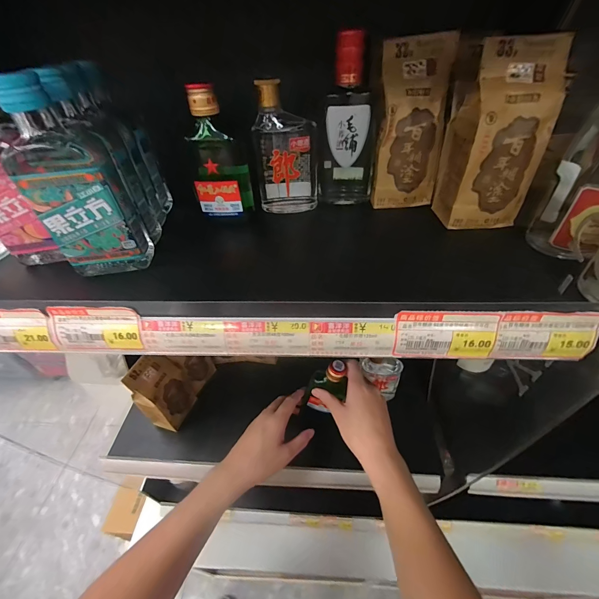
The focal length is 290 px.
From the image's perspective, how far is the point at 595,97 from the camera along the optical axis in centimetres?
25.6

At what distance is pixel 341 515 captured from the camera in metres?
0.658

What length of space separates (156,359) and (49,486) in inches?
74.46

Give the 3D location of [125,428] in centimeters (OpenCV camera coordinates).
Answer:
(-31.8, 23.6, 53.3)

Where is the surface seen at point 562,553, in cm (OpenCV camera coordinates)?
(54.2, 52.4, 60.2)

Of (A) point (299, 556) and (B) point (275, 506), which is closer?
(B) point (275, 506)

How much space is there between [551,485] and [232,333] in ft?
1.784

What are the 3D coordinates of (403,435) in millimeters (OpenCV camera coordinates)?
(180, 235, 506)

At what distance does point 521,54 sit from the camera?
0.764 feet

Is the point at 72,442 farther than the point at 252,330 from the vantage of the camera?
Yes

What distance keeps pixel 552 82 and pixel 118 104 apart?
48.1 centimetres

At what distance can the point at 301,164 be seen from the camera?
13.37 inches

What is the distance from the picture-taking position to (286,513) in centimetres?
68.4

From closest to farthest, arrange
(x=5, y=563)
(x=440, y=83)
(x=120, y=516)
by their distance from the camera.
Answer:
(x=440, y=83) < (x=120, y=516) < (x=5, y=563)

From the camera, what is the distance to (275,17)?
35.6cm

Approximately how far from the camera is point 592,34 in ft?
0.902

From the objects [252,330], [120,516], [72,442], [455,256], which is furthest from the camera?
[72,442]

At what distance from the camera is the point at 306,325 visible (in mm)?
210

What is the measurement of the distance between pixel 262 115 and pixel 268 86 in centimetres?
2.6

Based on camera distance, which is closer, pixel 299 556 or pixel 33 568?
pixel 299 556

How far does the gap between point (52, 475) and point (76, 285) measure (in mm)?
2063

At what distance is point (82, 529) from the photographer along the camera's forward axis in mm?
1499

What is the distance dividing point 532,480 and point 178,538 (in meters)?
0.509
